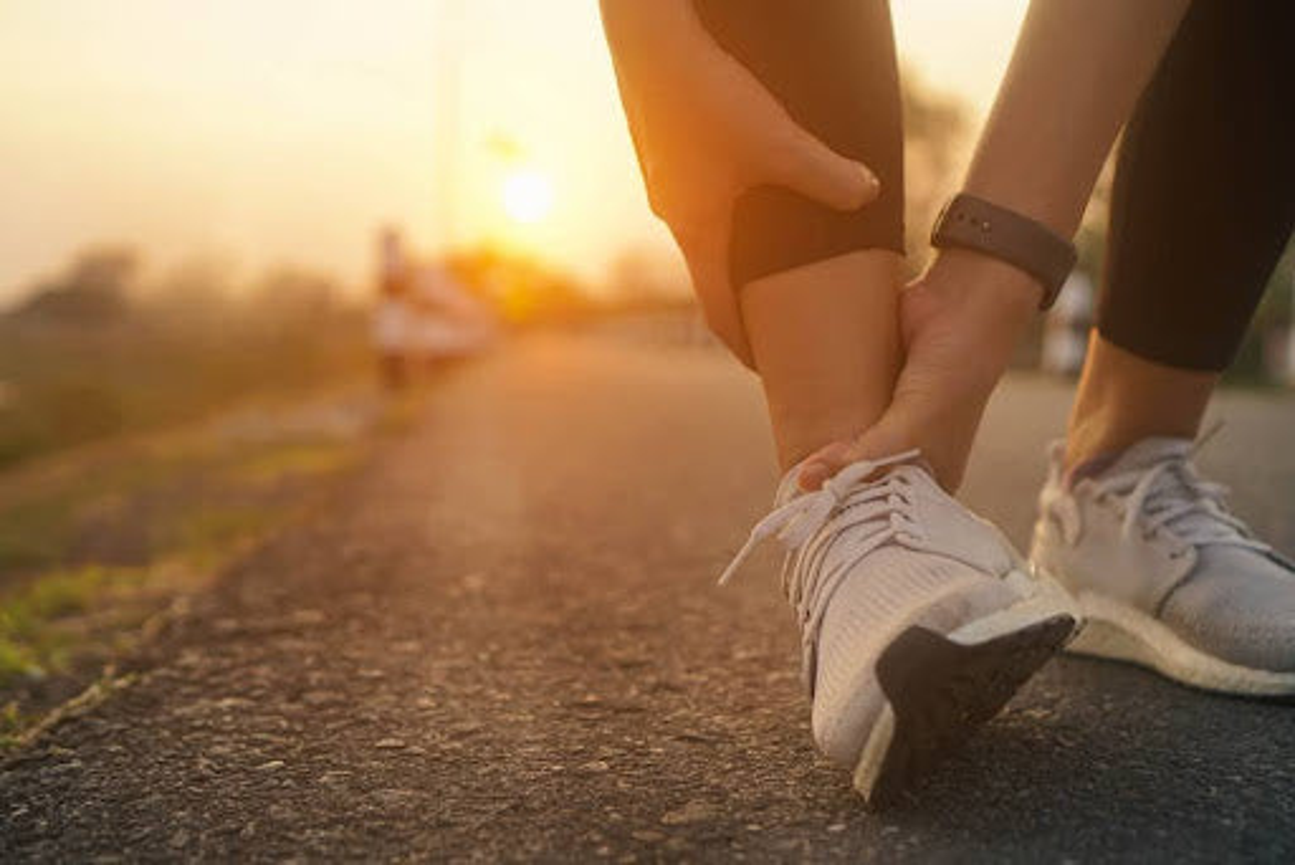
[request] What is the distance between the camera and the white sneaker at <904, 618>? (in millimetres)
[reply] 1011
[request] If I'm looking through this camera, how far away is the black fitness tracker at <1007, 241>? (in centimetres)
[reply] 111.7
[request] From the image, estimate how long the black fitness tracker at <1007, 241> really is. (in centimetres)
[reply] 7.2
